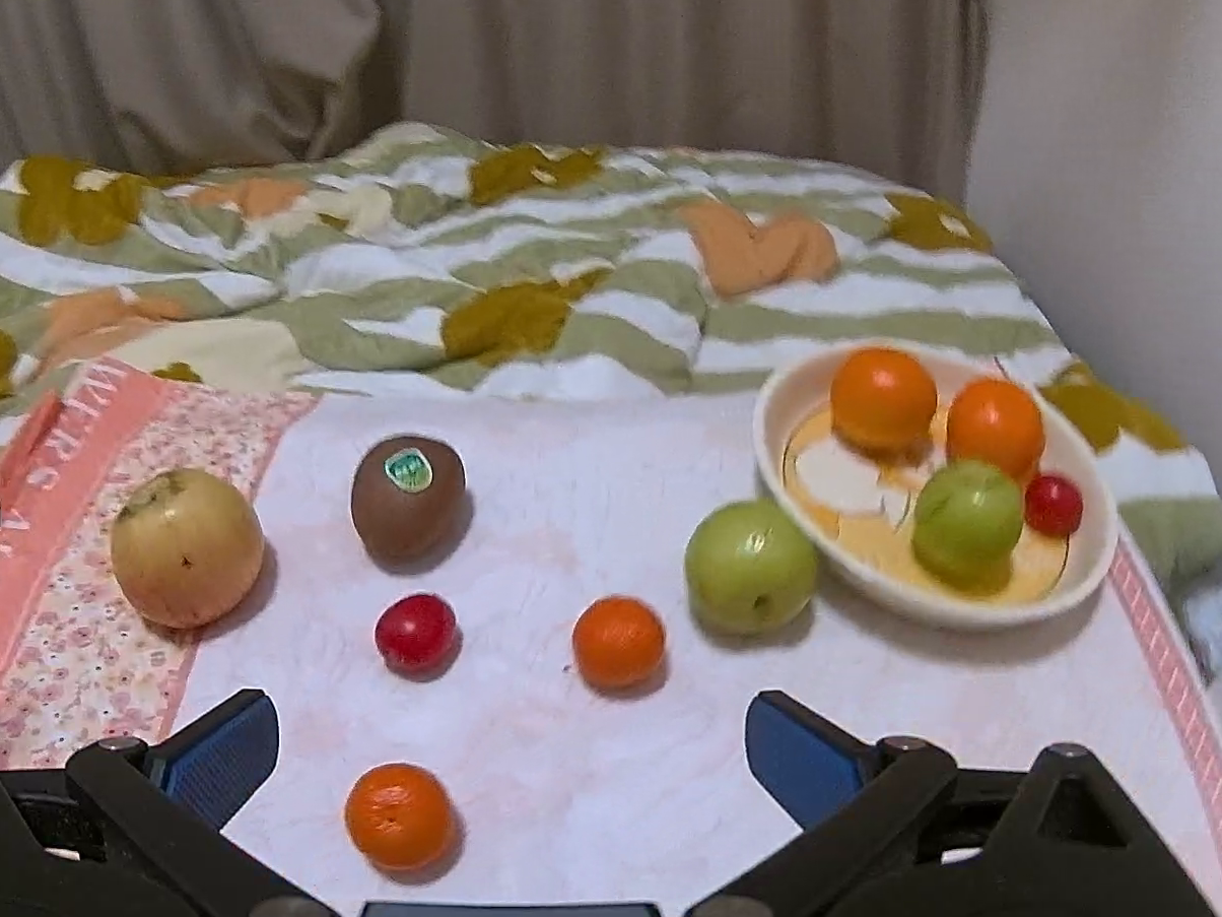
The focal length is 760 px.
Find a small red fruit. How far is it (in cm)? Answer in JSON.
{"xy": [414, 632], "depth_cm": 29.6}
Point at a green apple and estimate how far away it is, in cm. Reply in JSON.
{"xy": [750, 566], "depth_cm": 28.2}
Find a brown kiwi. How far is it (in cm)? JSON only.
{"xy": [409, 500], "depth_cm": 33.1}
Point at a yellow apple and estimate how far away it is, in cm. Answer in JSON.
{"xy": [187, 548], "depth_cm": 30.0}
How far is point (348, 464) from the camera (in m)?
0.402
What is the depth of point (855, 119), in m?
1.252
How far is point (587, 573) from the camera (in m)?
0.336
